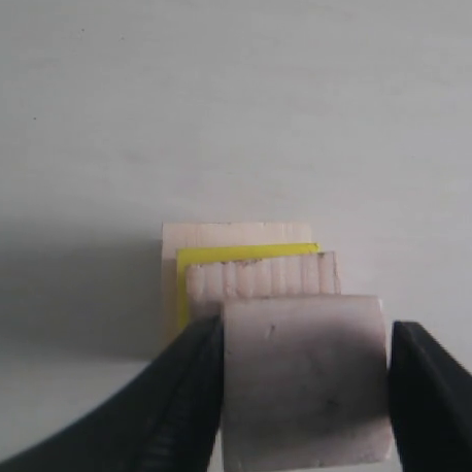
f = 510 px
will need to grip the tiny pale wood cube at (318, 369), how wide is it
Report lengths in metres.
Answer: 0.034 metres
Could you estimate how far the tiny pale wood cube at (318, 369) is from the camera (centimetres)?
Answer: 9.1 centimetres
